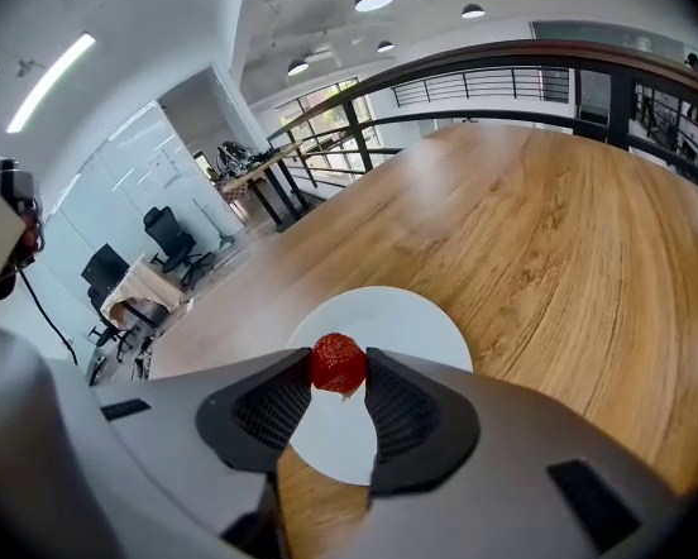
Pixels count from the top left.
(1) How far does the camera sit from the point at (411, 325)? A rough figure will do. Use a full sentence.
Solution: Looking through the camera, the point at (411, 325) is about 15 cm away.
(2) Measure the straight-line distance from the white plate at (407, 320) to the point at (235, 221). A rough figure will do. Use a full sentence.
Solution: In the real scene, the white plate at (407, 320) and the point at (235, 221) are separated by 270 cm, point to point.
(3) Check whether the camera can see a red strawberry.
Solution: Yes
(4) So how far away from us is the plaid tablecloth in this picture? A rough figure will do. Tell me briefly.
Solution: I can't see the plaid tablecloth here.
